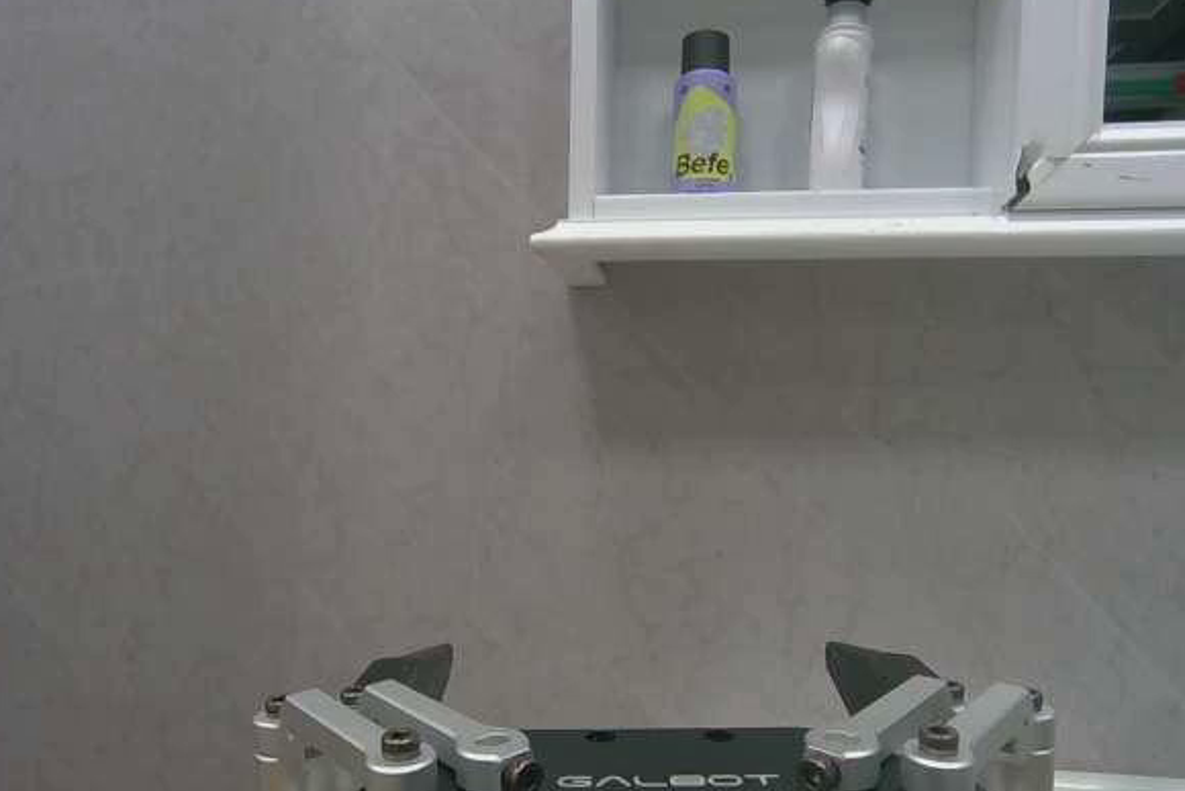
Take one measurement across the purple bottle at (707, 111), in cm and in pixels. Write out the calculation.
True size ≈ 4.2 cm
Edge pixels: (674, 110), (735, 112)
Apparent size = √((735 − 674)² + (112 − 110)²) = 61 px
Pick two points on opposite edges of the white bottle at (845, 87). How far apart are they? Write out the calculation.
True size ≈ 3.5 cm
Edge pixels: (814, 86), (867, 89)
Apparent size = √((867 − 814)² + (89 − 86)²) = 53 px
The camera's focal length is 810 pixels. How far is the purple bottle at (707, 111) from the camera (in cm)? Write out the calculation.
Distance from the camera = focal length × true size ÷ apparent size = 810 × 4.2 ÷ 61 = 55.8 cm
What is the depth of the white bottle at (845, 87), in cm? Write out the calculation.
Distance from the camera = focal length × true size ÷ apparent size = 810 × 3.5 ÷ 53 = 53.5 cm
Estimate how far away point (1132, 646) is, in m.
0.59
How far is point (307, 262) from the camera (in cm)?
66.4
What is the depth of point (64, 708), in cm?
71.6
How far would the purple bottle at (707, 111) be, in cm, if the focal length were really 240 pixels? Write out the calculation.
Distance from the camera = focal length × true size ÷ apparent size = 240 × 4.2 ÷ 61 = 16.5 cm
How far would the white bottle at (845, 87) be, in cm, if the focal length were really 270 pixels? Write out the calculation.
Distance from the camera = focal length × true size ÷ apparent size = 270 × 3.5 ÷ 53 = 17.8 cm
